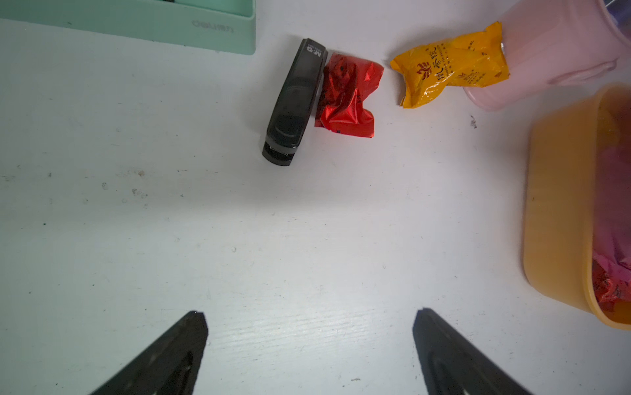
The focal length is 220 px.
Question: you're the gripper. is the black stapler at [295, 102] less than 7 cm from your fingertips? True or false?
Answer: false

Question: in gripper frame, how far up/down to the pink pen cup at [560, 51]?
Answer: up: 10.6 cm

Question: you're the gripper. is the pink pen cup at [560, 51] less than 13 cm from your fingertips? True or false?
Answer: false

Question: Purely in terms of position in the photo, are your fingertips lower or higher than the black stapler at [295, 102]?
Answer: lower

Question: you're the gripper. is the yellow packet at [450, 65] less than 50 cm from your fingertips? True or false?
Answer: true

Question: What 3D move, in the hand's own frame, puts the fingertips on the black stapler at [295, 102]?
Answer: left: 1.4 cm, up: 7.0 cm and forward: 13.0 cm

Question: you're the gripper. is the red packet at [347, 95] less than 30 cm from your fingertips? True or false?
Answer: true

